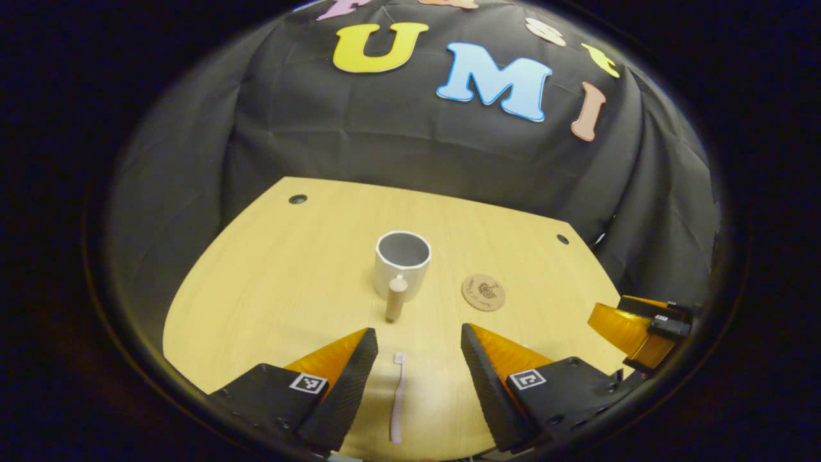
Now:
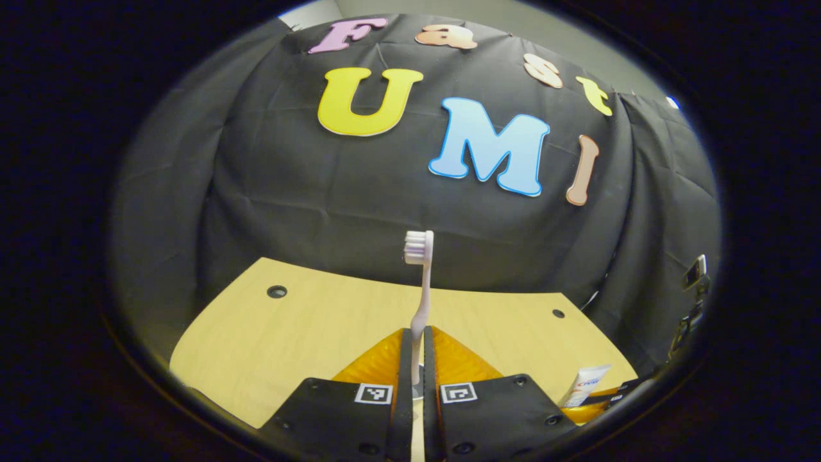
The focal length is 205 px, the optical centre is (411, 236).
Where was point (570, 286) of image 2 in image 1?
[578, 218]
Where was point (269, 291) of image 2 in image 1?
[291, 200]
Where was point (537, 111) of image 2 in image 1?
[539, 58]
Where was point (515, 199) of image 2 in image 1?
[519, 122]
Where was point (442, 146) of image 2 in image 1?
[449, 77]
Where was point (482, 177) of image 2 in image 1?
[487, 101]
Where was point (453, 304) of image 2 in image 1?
[460, 212]
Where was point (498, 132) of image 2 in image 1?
[500, 68]
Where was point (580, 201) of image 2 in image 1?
[587, 136]
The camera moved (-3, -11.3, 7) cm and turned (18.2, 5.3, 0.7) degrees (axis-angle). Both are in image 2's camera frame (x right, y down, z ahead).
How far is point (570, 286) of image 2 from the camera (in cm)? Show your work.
Match in image 1: (578, 218)
Lens distortion: too large to triangulate
Estimated depth ≈ 73.8 cm
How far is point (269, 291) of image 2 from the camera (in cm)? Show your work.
Match in image 1: (291, 200)
Lens distortion: too large to triangulate
Estimated depth ≈ 43.6 cm
